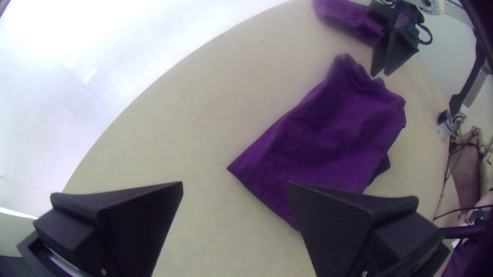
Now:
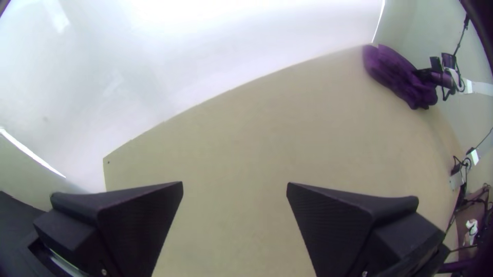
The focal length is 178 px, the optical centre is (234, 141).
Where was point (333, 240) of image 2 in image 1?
on the gripper
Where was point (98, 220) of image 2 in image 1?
on the gripper
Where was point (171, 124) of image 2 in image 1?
[105, 140]
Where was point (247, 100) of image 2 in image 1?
[178, 87]
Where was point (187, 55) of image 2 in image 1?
[105, 55]
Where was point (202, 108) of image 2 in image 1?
[131, 111]
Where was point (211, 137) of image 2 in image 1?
[145, 143]
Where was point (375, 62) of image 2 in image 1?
[327, 9]
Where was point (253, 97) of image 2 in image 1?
[185, 81]
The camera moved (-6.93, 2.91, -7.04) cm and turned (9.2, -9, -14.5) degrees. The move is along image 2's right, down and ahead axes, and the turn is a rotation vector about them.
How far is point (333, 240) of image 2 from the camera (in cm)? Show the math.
Same point in image 1: it moves with the camera, so can't triangulate
Depth by eye ≈ 5.8 cm
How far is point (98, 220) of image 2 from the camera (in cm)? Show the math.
Same point in image 1: it moves with the camera, so can't triangulate
Depth by eye ≈ 3.9 cm
